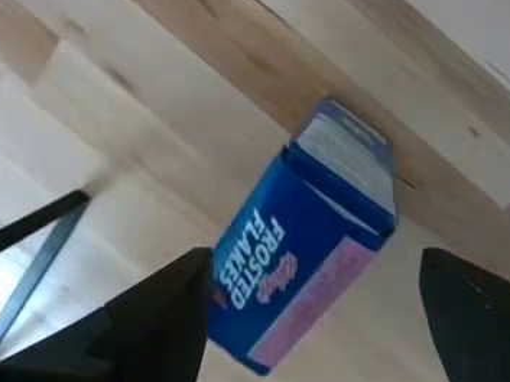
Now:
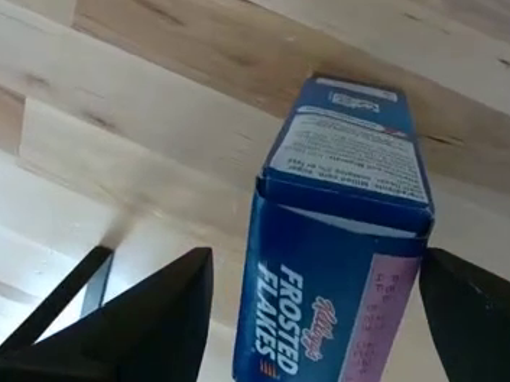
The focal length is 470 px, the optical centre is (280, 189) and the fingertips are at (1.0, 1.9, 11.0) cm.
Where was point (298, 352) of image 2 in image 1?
[251, 291]
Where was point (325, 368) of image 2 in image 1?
[266, 312]
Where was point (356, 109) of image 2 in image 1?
[357, 135]
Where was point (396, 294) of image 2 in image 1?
[348, 272]
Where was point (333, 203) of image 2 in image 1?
[330, 187]
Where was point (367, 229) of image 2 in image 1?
[348, 216]
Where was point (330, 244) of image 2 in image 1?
[317, 216]
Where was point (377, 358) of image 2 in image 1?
[310, 317]
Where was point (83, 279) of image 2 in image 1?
[53, 216]
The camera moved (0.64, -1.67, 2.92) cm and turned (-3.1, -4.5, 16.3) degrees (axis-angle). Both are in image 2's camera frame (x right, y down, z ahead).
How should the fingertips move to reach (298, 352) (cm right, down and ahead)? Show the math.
Match in image 1: (251, 291)
Lens distortion: small
Without the rotation = (251, 291) rotated by (3.1, 4.5, -16.3) degrees = (313, 264)
Parallax in y = 264 - 352 = -88 px
Pixels from centre = 264 - 189 = 75 px
Depth = (focal length * move down - pixels from centre * move ahead) / parallax = (470 * (-1.67) - 75 * 2.92) / (-88) = (-784.9 - 219) / (-88) = -1003.9 / (-88) = 11.4 cm
Right of the camera = (x - centre x) * depth / focal length = (298 - 280) * 11.4 / 470 = 0.4 cm
Down from the camera = (y - centre y) * depth / focal length = (352 - 189) * 11.4 / 470 = 4.0 cm
Offset = (right, down, depth) - fingertips = (0.4, 4.0, 11.4) - (1.0, 1.9, 11.0) = (-0.6, 2.1, 0.4) cm
Is that point where the fingertips would close? no
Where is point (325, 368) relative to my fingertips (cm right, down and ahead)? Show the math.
Match in image 1: (266, 312)
Lens distortion: small
Without the rotation = (266, 312) rotated by (3.1, 4.5, -16.3) degrees = (334, 280)
Parallax in y = 280 - 368 = -88 px
Pixels from centre = 280 - 189 = 91 px
Depth = (focal length * move down - pixels from centre * move ahead) / parallax = (470 * (-1.67) - 91 * 2.92) / (-88) = (-784.9 - 265.72) / (-88) = -1050.62 / (-88) = 11.9 cm
Right of the camera = (x - centre x) * depth / focal length = (325 - 280) * 11.9 / 470 = 1.1 cm
Down from the camera = (y - centre y) * depth / focal length = (368 - 189) * 11.9 / 470 = 4.5 cm
Offset = (right, down, depth) - fingertips = (1.1, 4.5, 11.9) - (1.0, 1.9, 11.0) = (0.1, 2.6, 0.9) cm
Is that point where the fingertips would close? no
